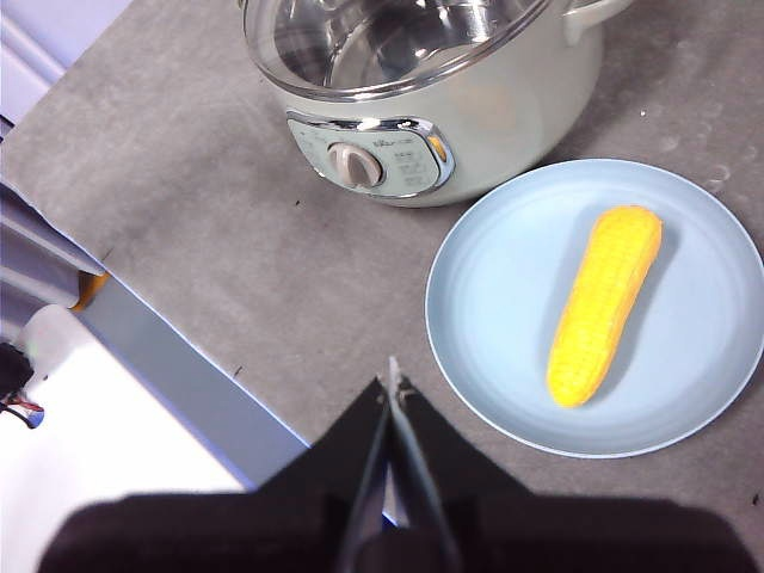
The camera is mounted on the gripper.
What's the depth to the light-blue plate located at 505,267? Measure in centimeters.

38.2 cm.

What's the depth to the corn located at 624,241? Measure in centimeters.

32.4 cm.

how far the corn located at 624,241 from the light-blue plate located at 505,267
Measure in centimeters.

Estimated: 8.4 cm.

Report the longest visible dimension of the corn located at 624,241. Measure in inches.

Somewhere around 5.1 in.

